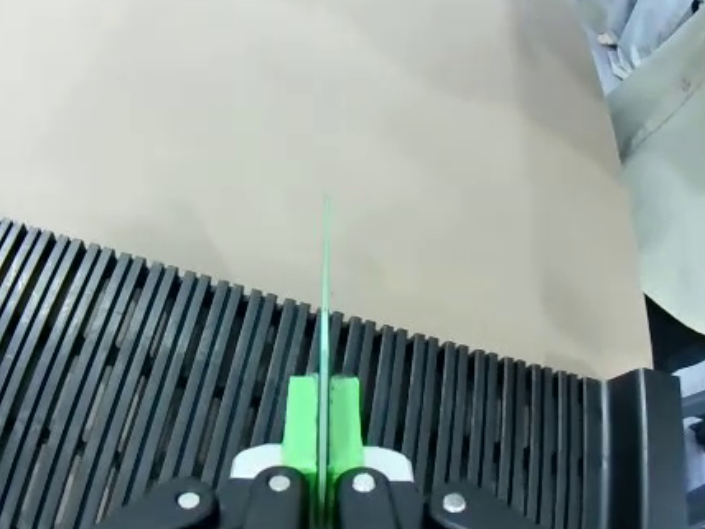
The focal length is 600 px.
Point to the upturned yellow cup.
I can't spot any upturned yellow cup.

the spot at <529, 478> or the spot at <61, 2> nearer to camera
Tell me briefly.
That's the spot at <529, 478>.

